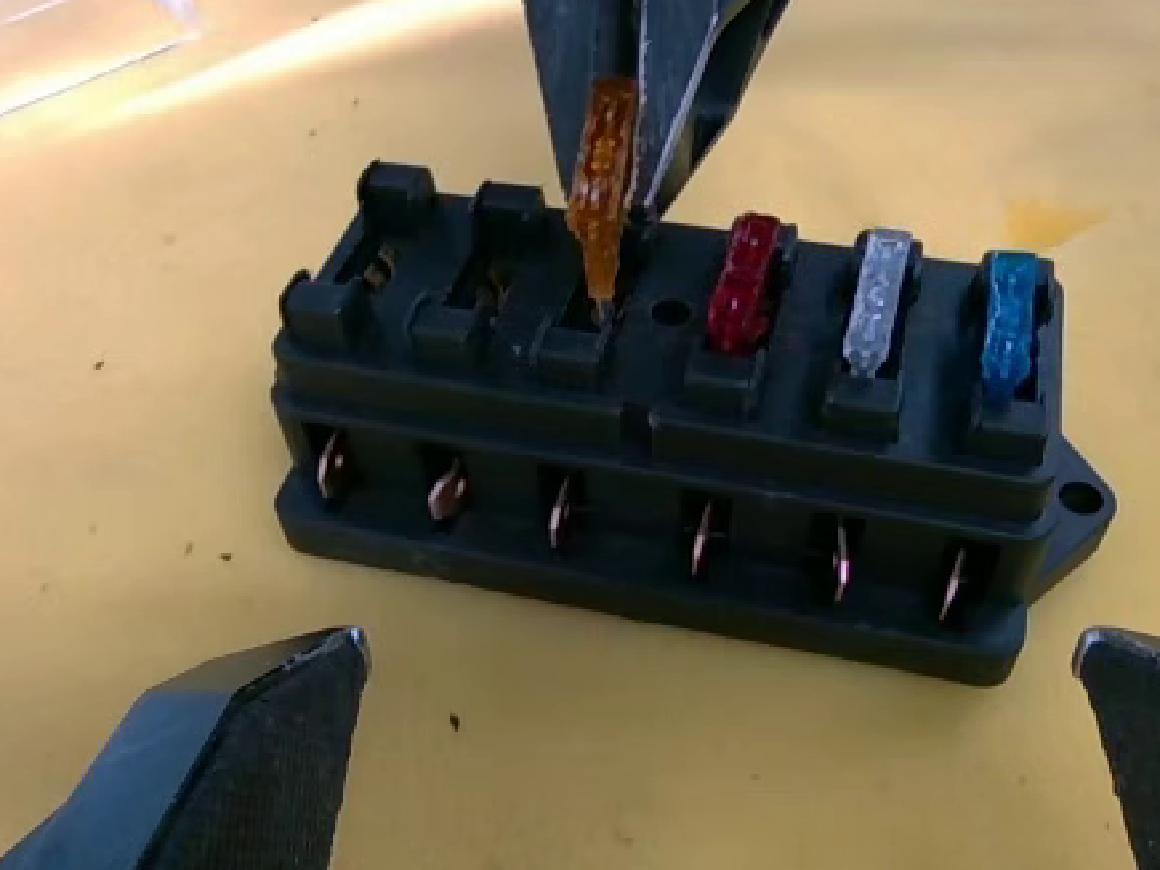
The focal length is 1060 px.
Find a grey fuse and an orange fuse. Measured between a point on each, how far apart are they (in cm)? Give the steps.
Grey fuse: pixel (879, 304), depth ≈ 11.7 cm
Orange fuse: pixel (599, 184), depth ≈ 10.9 cm
Offset in the image plane ≈ 3.3 cm
Depth offset = 11.7 − 10.9 = 0.8 cm
Total distance = √(offset in the image plane² + depth offset²) = √(3.3² + 0.8²) = 3.4 cm
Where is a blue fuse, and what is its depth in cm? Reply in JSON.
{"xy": [1012, 317], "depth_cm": 11.4}
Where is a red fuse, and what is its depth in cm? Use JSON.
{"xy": [751, 275], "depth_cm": 11.9}
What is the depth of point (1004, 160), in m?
0.186
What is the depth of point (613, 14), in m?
0.108
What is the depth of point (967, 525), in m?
0.113
